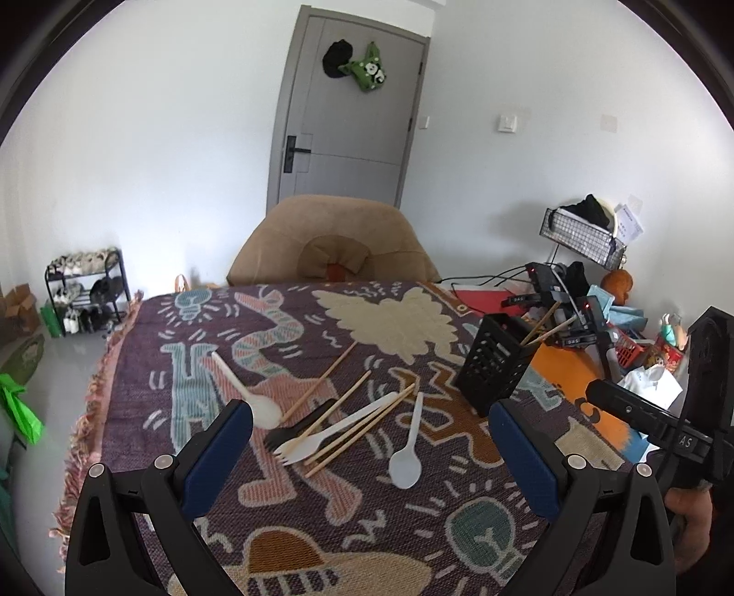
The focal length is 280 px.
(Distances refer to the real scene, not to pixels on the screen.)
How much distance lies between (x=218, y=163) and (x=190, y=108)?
1.356 feet

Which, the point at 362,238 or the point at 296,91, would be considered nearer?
the point at 362,238

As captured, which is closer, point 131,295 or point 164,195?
point 164,195

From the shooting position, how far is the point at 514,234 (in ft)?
3.284

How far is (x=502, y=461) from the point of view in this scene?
286 millimetres

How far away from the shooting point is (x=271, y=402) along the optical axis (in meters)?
0.311

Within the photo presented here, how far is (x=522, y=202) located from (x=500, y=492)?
3.455 ft

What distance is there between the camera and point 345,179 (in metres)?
1.622

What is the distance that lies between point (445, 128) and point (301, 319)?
142.8 cm

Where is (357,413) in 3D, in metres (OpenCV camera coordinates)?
(-0.014, 0.111, 0.319)

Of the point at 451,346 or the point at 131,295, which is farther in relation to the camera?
the point at 131,295

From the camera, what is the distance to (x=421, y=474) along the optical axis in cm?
26.7

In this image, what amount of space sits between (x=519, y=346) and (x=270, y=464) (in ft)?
0.980

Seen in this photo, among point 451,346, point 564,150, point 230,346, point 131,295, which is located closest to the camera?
point 230,346

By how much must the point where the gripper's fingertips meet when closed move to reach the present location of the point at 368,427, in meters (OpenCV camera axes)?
(-0.001, 0.090, 0.179)

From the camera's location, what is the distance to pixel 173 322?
1.326 feet

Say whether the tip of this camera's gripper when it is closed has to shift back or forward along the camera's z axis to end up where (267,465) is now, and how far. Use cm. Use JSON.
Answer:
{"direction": "forward", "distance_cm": 11.6}

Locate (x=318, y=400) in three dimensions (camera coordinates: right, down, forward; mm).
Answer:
(-63, 102, 338)

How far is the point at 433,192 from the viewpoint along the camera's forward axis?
4.818 ft

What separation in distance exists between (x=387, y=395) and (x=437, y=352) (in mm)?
144

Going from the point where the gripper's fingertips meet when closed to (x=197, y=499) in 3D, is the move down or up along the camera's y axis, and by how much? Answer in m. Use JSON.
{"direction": "down", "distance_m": 0.018}

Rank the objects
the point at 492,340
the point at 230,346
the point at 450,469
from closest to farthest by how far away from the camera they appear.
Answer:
the point at 450,469, the point at 492,340, the point at 230,346

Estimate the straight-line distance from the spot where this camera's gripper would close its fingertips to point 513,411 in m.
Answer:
0.066

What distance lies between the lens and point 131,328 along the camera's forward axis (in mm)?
361

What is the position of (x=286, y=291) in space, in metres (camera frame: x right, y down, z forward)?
(-0.170, -0.057, 0.559)

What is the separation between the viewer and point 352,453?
0.280m

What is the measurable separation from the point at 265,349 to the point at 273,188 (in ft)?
4.681
